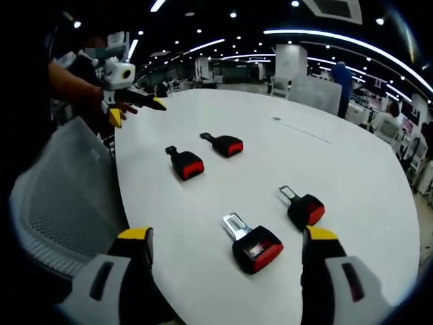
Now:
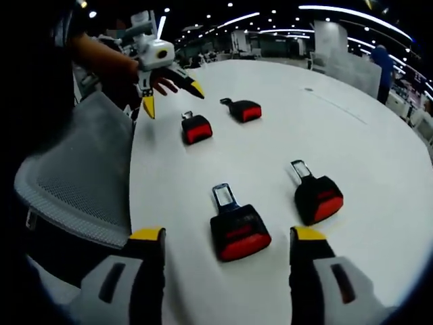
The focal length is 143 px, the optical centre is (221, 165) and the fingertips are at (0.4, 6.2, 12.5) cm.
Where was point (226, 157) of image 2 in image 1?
[222, 190]
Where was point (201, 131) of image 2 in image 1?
[194, 167]
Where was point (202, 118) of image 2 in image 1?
[192, 155]
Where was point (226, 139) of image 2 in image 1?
[216, 174]
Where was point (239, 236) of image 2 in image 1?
[262, 249]
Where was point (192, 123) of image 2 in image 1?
[184, 160]
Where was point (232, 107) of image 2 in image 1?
[214, 143]
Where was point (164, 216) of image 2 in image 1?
[182, 249]
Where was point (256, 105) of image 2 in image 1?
[238, 141]
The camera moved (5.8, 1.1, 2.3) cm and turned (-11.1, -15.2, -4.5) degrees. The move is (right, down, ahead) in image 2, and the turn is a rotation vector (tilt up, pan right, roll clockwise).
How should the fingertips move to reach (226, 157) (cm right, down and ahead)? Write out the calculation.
In image 1: (222, 190)
Lens distortion: small
Without the rotation = (222, 190) rotated by (11.1, 15.2, 4.5) degrees = (260, 164)
Shift in x = 260 - 226 = 34 px
Pixels from centre = 260 - 221 = 39 px
Depth = (focal length * move right - pixels from centre * move ahead) / shift = (143 * 5.8 - 39 * 2.3) / 34 = (829.4 - 89.7) / 34 = 739.7 / 34 = 21.8 cm
Right of the camera = (x - centre x) * depth / focal length = (226 - 221) * 21.8 / 143 = 0.8 cm
Down from the camera = (y - centre y) * depth / focal length = (157 - 165) * 21.8 / 143 = -1.2 cm
Offset = (right, down, depth) - fingertips = (0.8, -1.2, 21.8) - (0.4, 6.2, 12.5) = (0.4, -7.4, 9.3) cm
Would closing now pinch that exact spot? no
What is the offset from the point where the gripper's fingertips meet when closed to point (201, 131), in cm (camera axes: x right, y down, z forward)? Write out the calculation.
In image 1: (194, 167)
Lens distortion: small
Without the rotation = (194, 167) rotated by (11.1, 15.2, 4.5) degrees = (233, 138)
Shift in x = 233 - 201 = 32 px
Pixels from centre = 233 - 221 = 12 px
Depth = (focal length * move right - pixels from centre * move ahead) / shift = (143 * 5.8 - 12 * 2.3) / 32 = (829.4 - 27.6) / 32 = 801.8 / 32 = 25.1 cm
Right of the camera ≈ -3.5 cm
Down from the camera ≈ -6.3 cm
Offset = (right, down, depth) - fingertips = (-3.5, -6.3, 25.1) - (0.4, 6.2, 12.5) = (-3.9, -12.5, 12.6) cm
Would closing now pinch that exact spot? no
